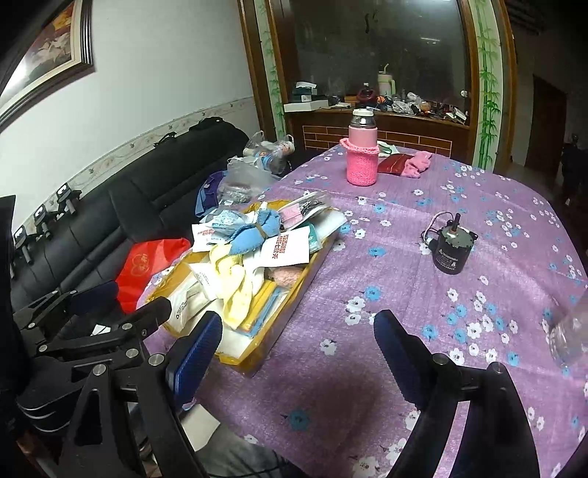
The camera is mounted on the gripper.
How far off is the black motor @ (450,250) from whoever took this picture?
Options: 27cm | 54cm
27cm
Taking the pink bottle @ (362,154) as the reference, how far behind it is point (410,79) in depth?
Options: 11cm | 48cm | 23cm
48cm
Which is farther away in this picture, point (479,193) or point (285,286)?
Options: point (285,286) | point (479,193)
point (479,193)
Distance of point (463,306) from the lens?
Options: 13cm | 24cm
24cm
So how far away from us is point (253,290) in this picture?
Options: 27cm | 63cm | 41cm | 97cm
27cm
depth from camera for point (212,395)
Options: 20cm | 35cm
20cm
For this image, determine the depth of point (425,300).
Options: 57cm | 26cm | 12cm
26cm
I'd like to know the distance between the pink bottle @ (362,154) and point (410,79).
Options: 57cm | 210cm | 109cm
109cm
